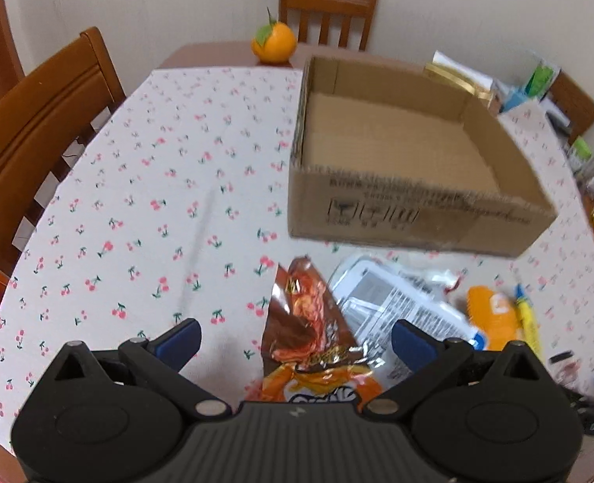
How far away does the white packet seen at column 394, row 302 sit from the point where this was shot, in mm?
It's 179 mm away.
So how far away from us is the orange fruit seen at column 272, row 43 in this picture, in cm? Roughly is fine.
Depth: 41 cm.
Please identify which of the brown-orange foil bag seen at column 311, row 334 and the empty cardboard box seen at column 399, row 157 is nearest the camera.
The brown-orange foil bag, I think.
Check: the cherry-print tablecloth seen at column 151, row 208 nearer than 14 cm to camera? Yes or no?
no
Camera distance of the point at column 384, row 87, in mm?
The depth is 348 mm.
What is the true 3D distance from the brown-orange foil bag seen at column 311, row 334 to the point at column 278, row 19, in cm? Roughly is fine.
That's roughly 119 cm.
